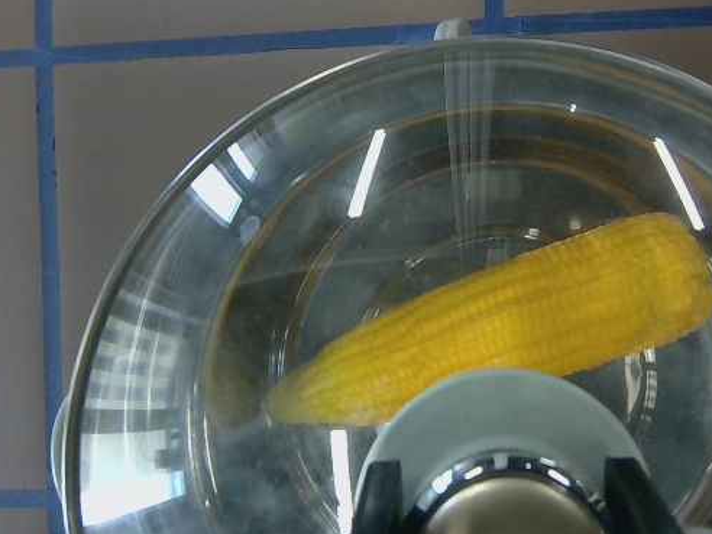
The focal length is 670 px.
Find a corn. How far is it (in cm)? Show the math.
Pixel: (521, 321)
Opposite edges: (266, 407), (708, 259)
Size in pixels = √((708 - 266)² + (407 - 259)²) = 466 px
Physical size ≈ 17.9 cm
Distance from the camera = focal length × physical size / size in pixels = 670 × 17.9 / 466 = 25.7 cm
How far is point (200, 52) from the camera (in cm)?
35.2
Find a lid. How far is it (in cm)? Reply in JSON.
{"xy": [463, 191], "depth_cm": 26.5}
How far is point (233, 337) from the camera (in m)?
0.25
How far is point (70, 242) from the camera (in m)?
0.36
